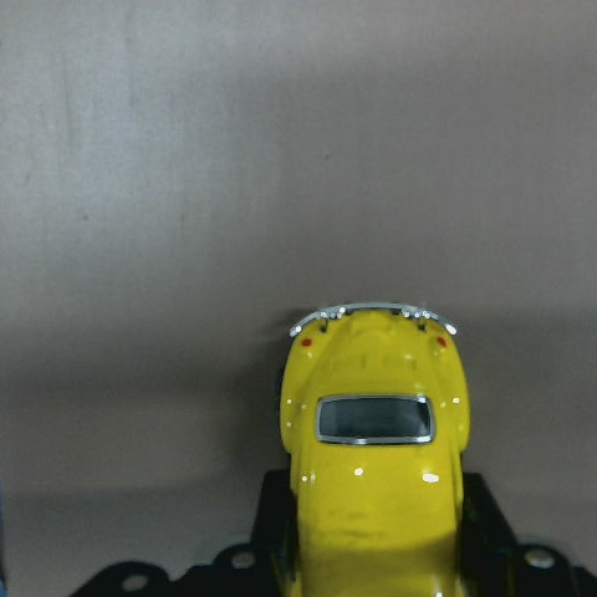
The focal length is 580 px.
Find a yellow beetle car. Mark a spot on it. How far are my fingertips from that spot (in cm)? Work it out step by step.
Where the fingertips would meet: pixel (371, 507), depth ≈ 16.0 cm
Yellow beetle car: pixel (374, 404), depth ≈ 13.3 cm
Forward = object depth − fingertip depth = 13.3 − 16.0 = -2.7 cm
Right of the fingertips ≈ -0.1 cm
Down from the fingertips ≈ -3.4 cm
Straight-line distance = √(forward² + right² + down²) = √((-2.7)² + (-0.1)² + (-3.4)²) = 4.3 cm
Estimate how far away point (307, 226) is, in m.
0.155
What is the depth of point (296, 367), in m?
0.141
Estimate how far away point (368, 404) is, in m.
0.133
